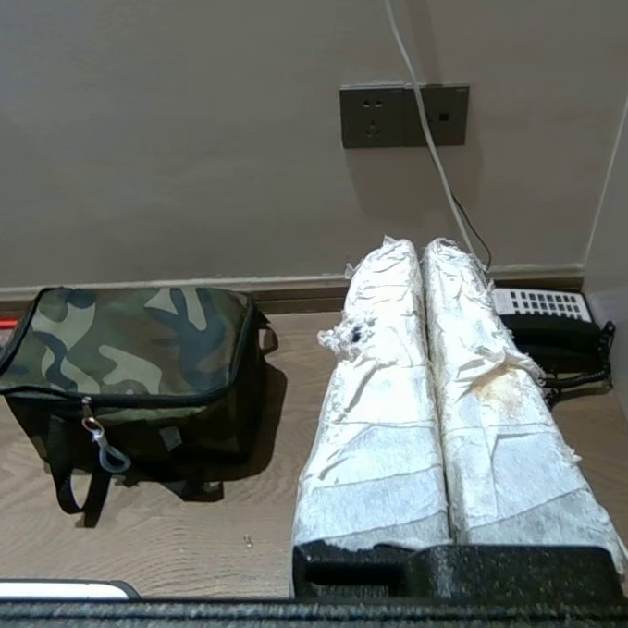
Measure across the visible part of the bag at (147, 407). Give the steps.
True span ≈ 31.7 cm
Endpoints: (9, 407), (261, 407)
Span in the image = 261 − 9 = 252 px
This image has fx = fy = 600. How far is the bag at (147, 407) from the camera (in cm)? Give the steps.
Distance from the camera = focal length × true span ÷ span in the image = 600 × 31.7 ÷ 252 = 75.5 cm
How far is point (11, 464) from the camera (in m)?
0.863
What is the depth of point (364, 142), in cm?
85.2
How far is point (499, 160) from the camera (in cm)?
88.6
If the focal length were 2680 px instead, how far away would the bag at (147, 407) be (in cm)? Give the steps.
Distance from the camera = focal length × true span ÷ span in the image = 2680 × 31.7 ÷ 252 = 337.1 cm
